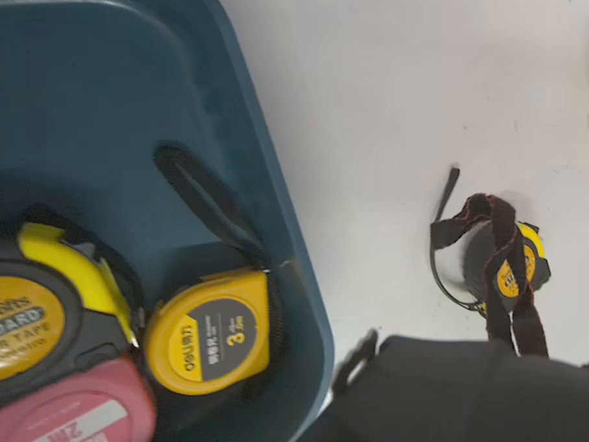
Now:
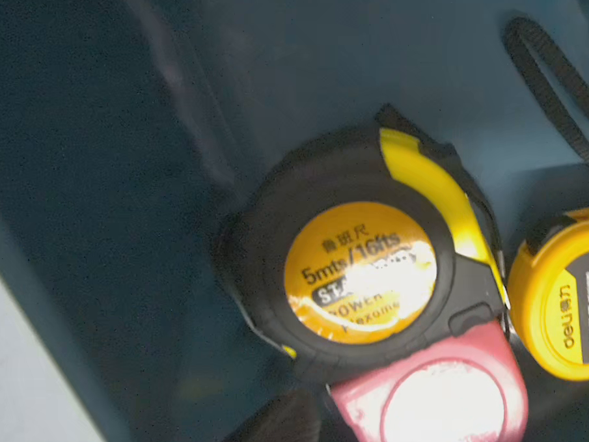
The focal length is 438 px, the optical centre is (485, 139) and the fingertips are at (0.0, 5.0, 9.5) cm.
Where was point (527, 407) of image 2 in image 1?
[155, 421]
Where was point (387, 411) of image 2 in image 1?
out of view
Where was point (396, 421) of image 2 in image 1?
out of view
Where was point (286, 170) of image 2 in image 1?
out of view
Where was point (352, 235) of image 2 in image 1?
out of view
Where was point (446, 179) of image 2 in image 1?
[80, 257]
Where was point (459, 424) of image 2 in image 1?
out of view
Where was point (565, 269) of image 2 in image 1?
[187, 315]
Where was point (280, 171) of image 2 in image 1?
out of view
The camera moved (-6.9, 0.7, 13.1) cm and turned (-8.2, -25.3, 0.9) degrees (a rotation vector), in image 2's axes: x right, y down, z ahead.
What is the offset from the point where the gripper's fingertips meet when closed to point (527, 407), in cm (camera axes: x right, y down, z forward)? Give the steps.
Same point in image 1: (155, 421)
Lens distortion: small
Corrected for the turn = (155, 421) rotated by (8.2, 25.3, -0.9) degrees = (409, 302)
Disparity in x = 409 − 527 = -118 px
Pixels from centre = 409 − 485 = -76 px
Depth = (focal length × move right − pixels from centre × move ahead) ÷ disparity = (438 × (-6.9) − (-76) × 13.1) ÷ (-118) = (-3022.2 − (-995.6)) ÷ (-118) = -2026.6 ÷ (-118) = 17.2 cm
Right of the camera ≈ 1.6 cm
Down from the camera ≈ 9.9 cm
From the fingertips = (right, down, depth) − fingertips = (1.6, 9.9, 17.2) − (0.0, 5.0, 9.5) = (1.6, 4.9, 7.7) cm
Would the fingertips close on that exact spot? no
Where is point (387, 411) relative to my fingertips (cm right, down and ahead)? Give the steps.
Same point in image 1: out of view, so can't triangulate
Depth by eye ≈ 16.0 cm
Right of the camera ≈ -3.6 cm
Down from the camera ≈ 9.3 cm
From the fingertips = (right, down, depth) − fingertips = (-3.6, 9.3, 16.0) − (0.0, 5.0, 9.5) = (-3.6, 4.3, 6.5) cm
Would the fingertips close on that exact spot? no
